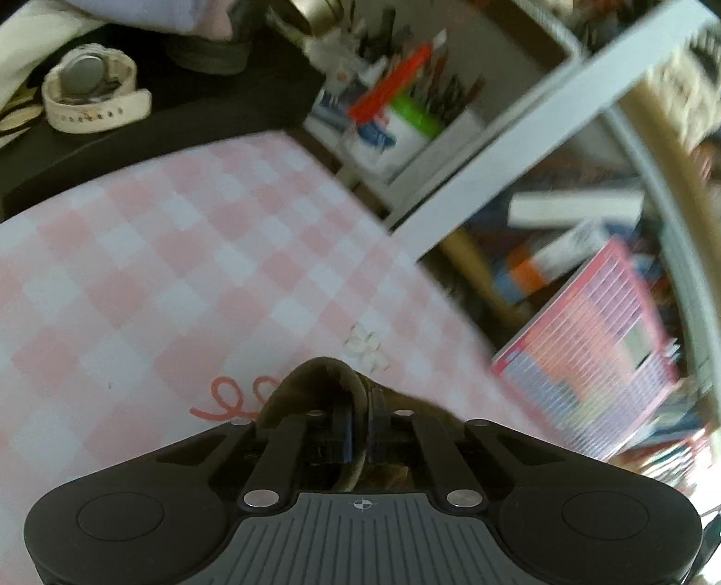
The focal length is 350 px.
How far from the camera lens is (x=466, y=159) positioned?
0.325 meters

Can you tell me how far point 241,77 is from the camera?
248 mm

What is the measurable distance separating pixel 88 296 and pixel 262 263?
118 millimetres

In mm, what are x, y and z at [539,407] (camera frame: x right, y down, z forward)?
(216, 136, 362)

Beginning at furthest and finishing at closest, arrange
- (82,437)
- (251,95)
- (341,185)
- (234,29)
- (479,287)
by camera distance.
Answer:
(479,287) > (341,185) > (251,95) > (234,29) > (82,437)

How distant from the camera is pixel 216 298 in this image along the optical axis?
0.189 meters

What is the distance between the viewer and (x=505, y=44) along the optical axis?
43.6 centimetres

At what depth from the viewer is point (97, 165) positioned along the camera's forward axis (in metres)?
0.161

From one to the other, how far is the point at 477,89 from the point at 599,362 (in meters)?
0.439

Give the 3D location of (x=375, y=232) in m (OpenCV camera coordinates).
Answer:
(0.015, -0.061, 0.349)

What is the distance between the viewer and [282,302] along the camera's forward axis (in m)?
0.220

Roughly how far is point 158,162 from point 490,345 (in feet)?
1.249

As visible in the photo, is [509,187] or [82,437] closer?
[82,437]

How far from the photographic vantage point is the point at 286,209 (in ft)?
0.906

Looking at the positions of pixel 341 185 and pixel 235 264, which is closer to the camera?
pixel 235 264

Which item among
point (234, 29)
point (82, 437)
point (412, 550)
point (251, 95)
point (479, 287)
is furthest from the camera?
point (479, 287)

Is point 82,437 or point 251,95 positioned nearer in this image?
point 82,437

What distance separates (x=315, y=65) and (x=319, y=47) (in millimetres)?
31

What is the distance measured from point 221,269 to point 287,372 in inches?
2.97

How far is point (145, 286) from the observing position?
16.1 cm

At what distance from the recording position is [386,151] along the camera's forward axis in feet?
1.268

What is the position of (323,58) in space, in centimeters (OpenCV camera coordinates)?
(-4.9, -30.9, 38.0)

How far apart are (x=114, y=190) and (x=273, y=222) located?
122mm
